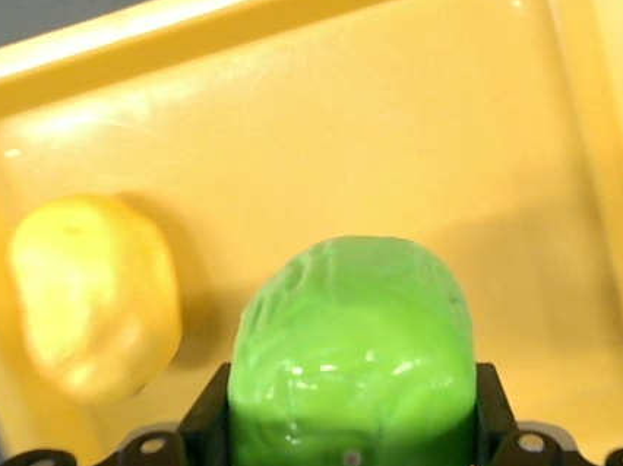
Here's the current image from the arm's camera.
Prompt: Report the longest visible dimension of the potato. Measure in millimetres. No need to be exact.
Response: Around 88 millimetres

Prompt: The apple seen at (350, 387) is how far from the potato seen at (94, 295)? Measure in millimetres. No need to be exact.
Response: Around 150 millimetres

Prompt: Which is closest to the camera between the tray and the potato?
Response: The potato

